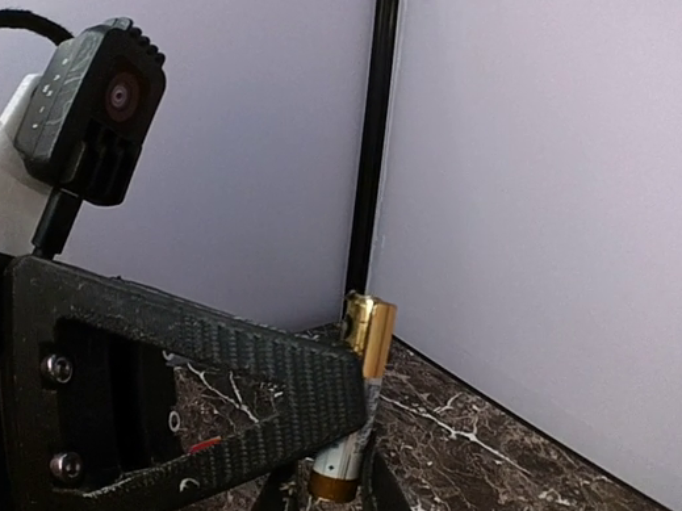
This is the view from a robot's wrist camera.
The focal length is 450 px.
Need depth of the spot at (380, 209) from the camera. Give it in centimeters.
85.3

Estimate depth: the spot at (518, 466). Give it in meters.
0.520

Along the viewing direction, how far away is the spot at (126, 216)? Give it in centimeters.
58.9

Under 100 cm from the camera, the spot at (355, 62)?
Yep

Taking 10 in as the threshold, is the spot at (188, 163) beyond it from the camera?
Yep

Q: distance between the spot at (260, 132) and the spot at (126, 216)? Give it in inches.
9.6

